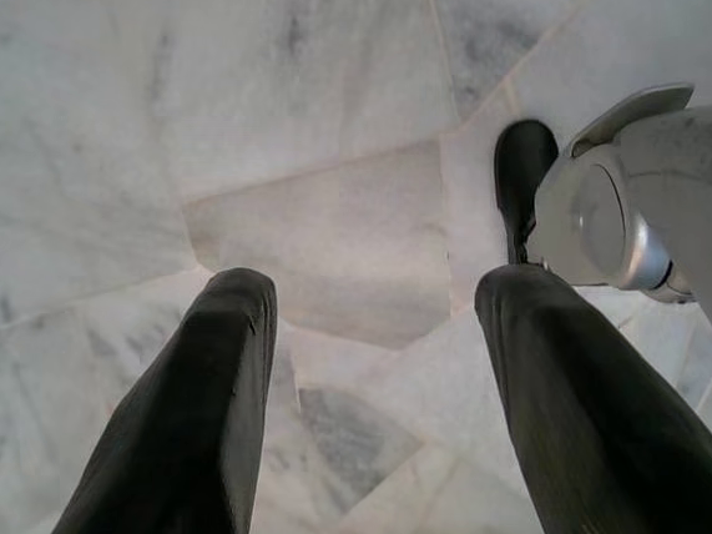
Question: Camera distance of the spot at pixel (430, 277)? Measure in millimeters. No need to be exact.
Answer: Around 636 millimeters

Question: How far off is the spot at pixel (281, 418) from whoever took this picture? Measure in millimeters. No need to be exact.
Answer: Around 722 millimeters

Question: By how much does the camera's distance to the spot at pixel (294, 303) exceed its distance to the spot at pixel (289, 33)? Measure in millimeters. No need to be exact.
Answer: Around 96 millimeters

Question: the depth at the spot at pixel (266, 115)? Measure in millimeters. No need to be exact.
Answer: Around 602 millimeters

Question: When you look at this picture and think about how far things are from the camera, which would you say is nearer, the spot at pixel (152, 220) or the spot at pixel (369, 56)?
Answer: The spot at pixel (369, 56)

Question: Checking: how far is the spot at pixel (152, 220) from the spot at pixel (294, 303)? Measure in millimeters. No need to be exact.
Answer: Around 217 millimeters

